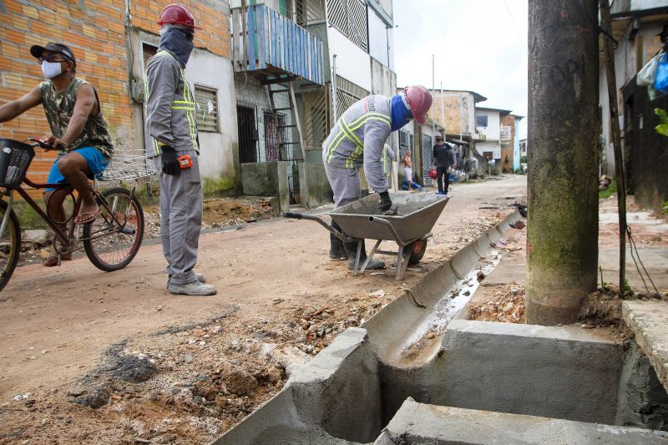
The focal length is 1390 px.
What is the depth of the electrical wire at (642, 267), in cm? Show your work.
Endpoints: (626, 227), (658, 298)
Actual size: about 43.4 cm
Size in the image = sqrt((658 - 626)^2 + (298 - 227)^2) = 78 px
Distance from the camera = focal length * actual size / size in the image = 1390 * 43.4 / 78 = 773.4 cm
